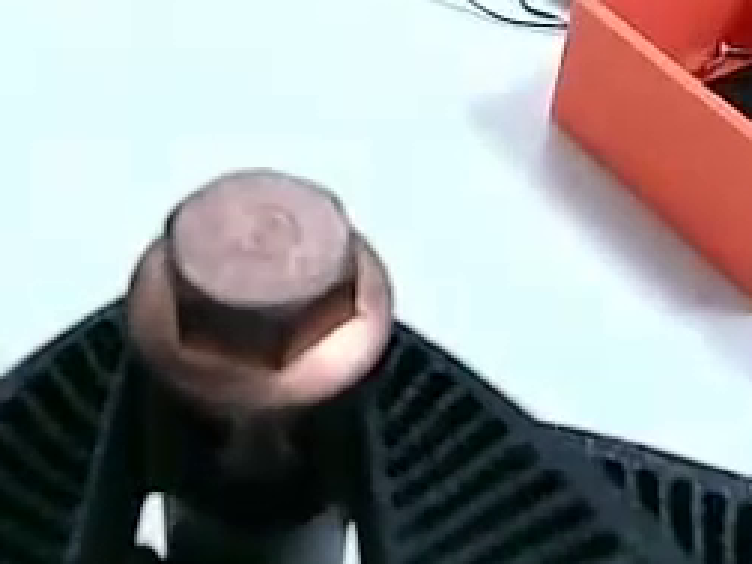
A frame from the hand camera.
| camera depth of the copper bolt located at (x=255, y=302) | 11.2 cm |
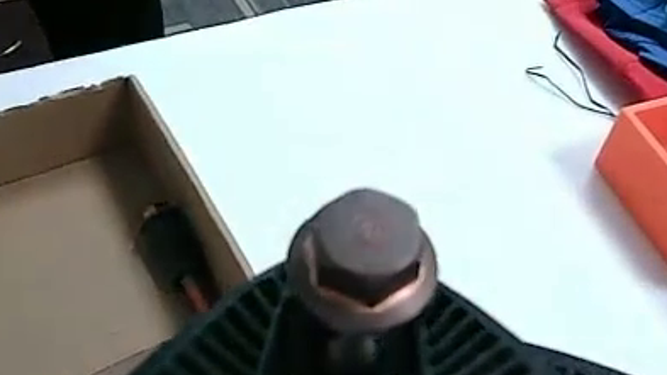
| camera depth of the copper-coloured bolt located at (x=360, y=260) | 11.4 cm |
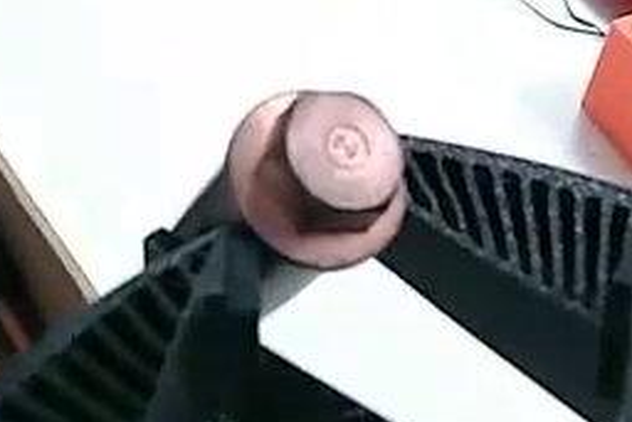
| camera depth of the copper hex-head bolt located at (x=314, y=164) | 11.9 cm |
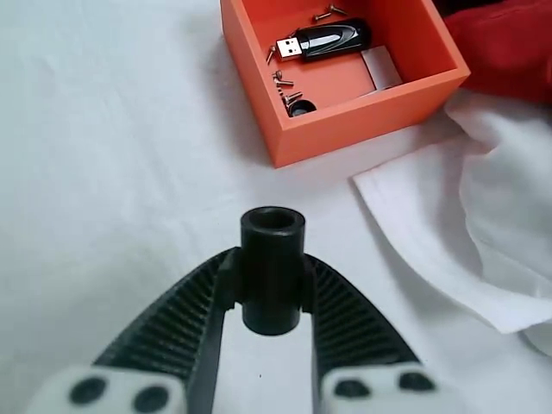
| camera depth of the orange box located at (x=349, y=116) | 19.5 cm |
